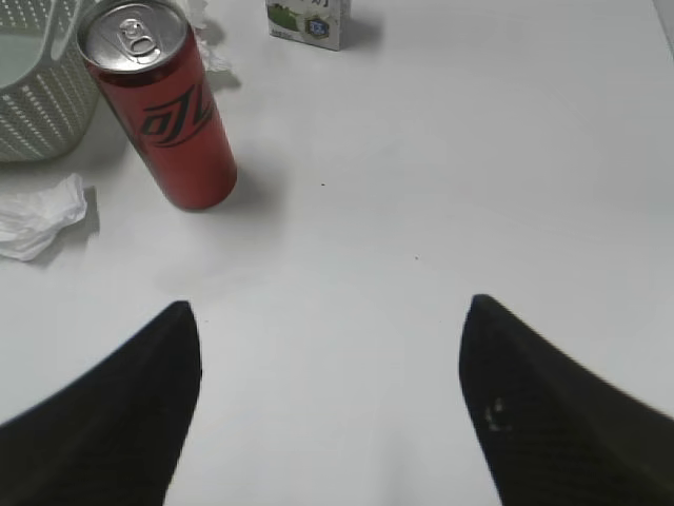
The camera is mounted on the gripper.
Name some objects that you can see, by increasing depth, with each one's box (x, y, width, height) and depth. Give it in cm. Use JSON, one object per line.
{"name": "red soda can", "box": [77, 0, 160, 210], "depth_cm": 24.9}
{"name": "gray plastic basket", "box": [0, 0, 98, 162], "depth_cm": 33.1}
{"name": "white crumpled tissue", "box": [0, 174, 87, 87], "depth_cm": 34.6}
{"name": "white crumpled tissue", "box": [175, 0, 57, 72], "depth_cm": 41.0}
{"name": "small milk carton", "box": [266, 0, 85, 51], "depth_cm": 41.9}

